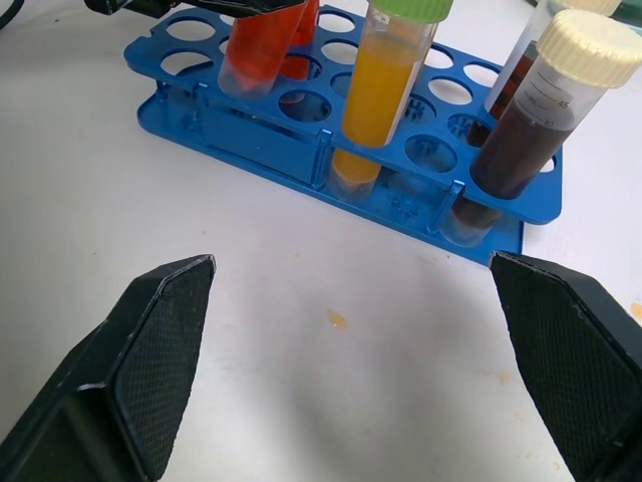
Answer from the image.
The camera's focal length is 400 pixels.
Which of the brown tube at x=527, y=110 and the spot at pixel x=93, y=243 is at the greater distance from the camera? spot at pixel x=93, y=243
